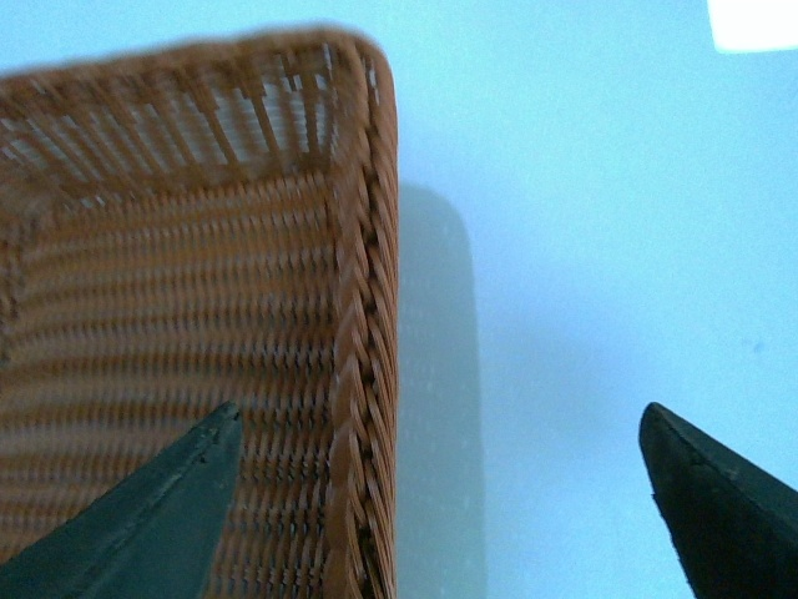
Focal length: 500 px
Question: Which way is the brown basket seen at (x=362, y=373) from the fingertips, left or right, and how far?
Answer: Probably 2.0cm left.

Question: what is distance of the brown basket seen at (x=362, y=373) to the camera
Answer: Depth: 15.3cm.

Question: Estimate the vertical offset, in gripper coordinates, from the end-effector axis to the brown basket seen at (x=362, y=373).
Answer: The gripper should go 2.5cm down.

